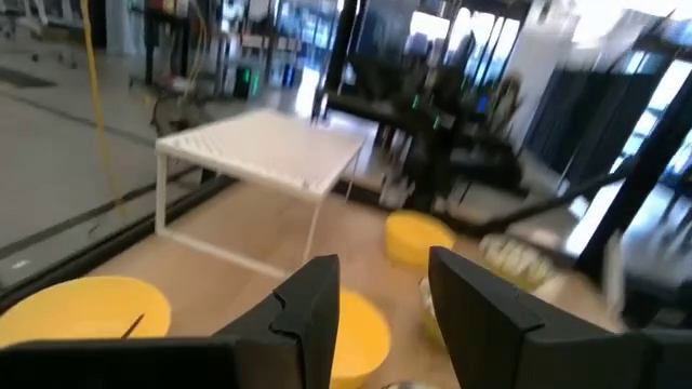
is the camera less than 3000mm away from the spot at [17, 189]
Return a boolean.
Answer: True
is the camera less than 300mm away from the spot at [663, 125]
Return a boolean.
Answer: False
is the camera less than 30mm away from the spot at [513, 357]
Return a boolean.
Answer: False
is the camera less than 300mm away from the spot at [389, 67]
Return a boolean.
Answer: False
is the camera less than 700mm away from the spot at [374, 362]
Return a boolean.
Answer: True
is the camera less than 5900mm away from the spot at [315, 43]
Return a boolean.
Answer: True
